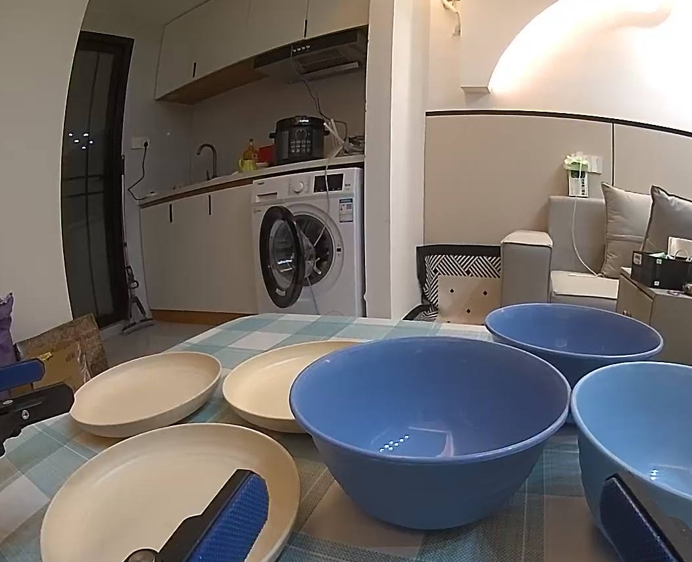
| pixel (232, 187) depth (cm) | 224.7 |
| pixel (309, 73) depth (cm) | 242.3 |
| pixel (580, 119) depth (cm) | 177.4 |
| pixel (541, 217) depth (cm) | 194.8 |
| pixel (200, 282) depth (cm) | 249.8 |
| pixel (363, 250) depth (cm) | 189.6 |
